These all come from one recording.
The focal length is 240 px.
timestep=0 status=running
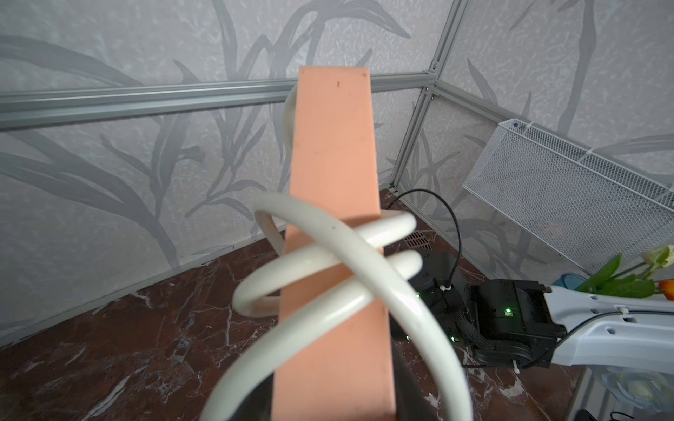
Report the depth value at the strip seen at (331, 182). In this image, the depth of the strip seen at (331, 182) is roughly 3.2 inches.
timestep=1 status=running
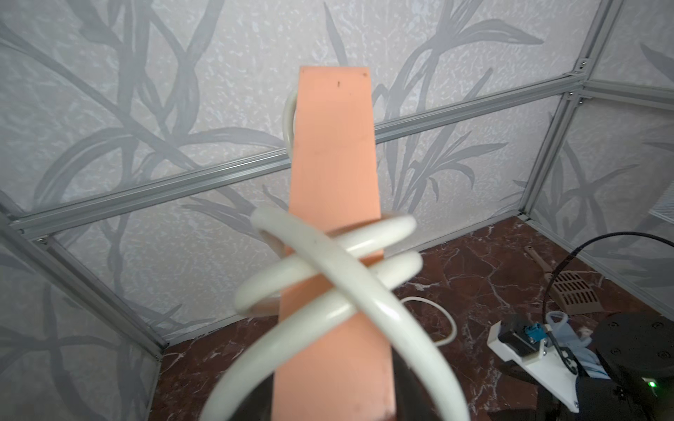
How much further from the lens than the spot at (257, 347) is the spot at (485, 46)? The depth offset of the spot at (485, 46) relative to the spot at (257, 347) is 17.4 inches.
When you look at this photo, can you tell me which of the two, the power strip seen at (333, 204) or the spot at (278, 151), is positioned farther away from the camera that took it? Ranking the power strip seen at (333, 204) and the spot at (278, 151) by depth, the farther comes out as the spot at (278, 151).
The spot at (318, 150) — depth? In this image, the depth of the spot at (318, 150) is roughly 3.4 inches.
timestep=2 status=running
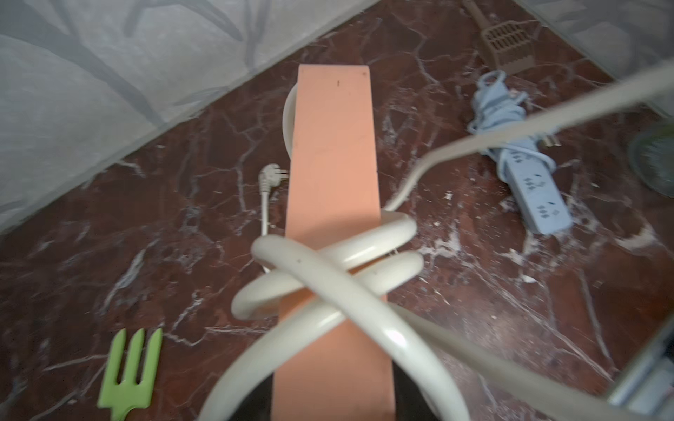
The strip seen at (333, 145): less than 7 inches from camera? Yes
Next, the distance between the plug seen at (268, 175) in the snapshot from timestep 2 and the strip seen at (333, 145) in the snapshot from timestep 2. The strip seen at (333, 145) in the snapshot from timestep 2 lies at a distance from the plug seen at (268, 175) in the snapshot from timestep 2 of about 12.8 inches.
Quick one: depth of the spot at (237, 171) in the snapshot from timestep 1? Measured from the camera, the spot at (237, 171) in the snapshot from timestep 1 is 16.9 inches away.
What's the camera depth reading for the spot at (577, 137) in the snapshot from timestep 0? Along the camera's viewing axis, the spot at (577, 137) in the snapshot from timestep 0 is 21.6 inches out.
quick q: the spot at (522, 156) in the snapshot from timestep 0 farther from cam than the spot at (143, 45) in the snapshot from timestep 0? Yes
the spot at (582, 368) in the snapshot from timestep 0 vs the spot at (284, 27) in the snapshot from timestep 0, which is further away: Looking at the spot at (582, 368) in the snapshot from timestep 0 and the spot at (284, 27) in the snapshot from timestep 0, the one further back is the spot at (582, 368) in the snapshot from timestep 0.
